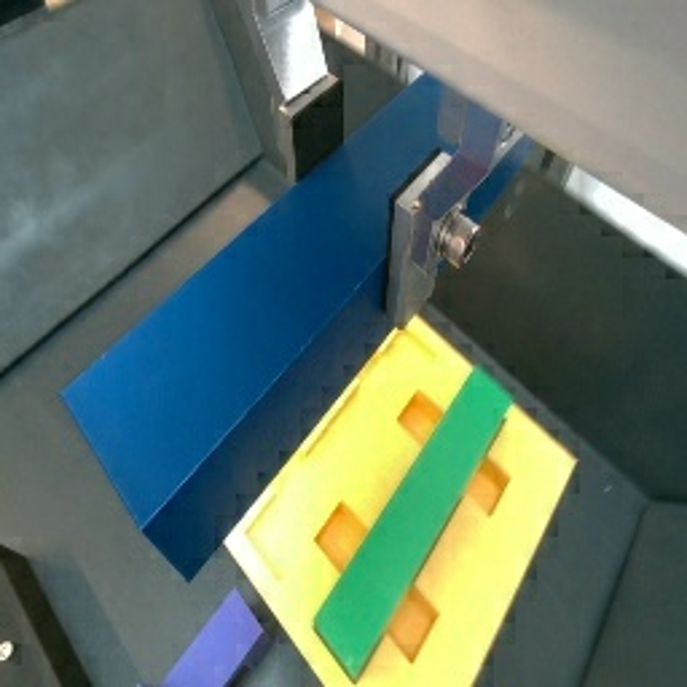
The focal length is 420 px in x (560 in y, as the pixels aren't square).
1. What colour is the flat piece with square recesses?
It is yellow.
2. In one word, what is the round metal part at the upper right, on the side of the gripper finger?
Bolt
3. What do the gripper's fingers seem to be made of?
They seem to be made mostly of metal.
4. How far back from the lens is the spot at pixel (291, 516)?
13.2 inches
5. I'd like the distance from the camera to the surface at (189, 135).
20.5 inches
